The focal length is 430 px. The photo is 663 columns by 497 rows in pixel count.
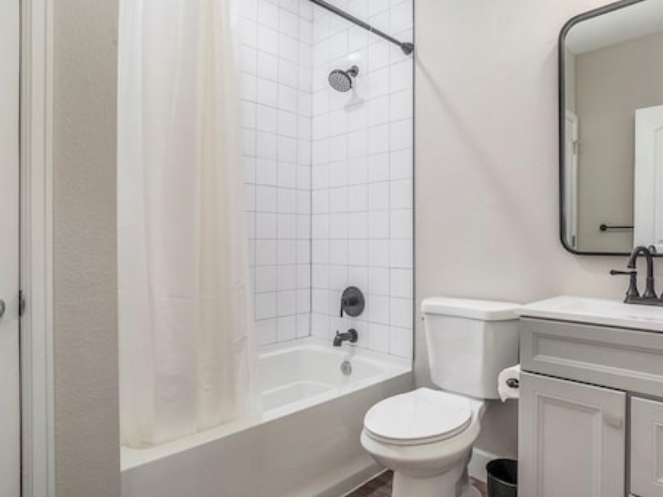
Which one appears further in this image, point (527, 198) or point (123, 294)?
point (527, 198)

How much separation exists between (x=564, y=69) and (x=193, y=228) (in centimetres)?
159

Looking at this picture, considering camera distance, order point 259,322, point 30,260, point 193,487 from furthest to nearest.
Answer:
point 259,322 > point 193,487 > point 30,260

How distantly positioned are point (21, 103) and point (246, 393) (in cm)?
119

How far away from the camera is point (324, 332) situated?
2.72 m

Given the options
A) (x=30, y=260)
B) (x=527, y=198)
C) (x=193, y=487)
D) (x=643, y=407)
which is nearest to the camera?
(x=30, y=260)

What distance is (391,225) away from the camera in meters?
2.37

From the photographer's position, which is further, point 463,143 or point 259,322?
point 259,322

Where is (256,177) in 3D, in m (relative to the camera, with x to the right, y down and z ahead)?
(-0.43, -0.41, 2.50)

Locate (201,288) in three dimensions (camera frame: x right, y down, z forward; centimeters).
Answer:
(-49, 15, 162)

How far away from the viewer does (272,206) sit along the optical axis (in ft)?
8.45

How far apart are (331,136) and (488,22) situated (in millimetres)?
1047

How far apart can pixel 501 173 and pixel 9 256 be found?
1.80 m

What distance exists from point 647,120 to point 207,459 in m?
1.96

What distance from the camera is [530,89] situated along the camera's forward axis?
184 cm

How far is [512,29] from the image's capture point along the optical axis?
190 centimetres

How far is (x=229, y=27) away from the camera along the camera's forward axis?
1.70 m

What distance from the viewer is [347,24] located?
2.56 metres

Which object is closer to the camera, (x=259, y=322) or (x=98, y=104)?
(x=98, y=104)

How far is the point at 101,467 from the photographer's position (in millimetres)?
1097

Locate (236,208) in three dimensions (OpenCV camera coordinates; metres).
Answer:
(-0.37, -0.16, 1.68)

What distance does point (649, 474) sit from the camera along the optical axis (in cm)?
117

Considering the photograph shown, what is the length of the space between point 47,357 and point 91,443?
25cm
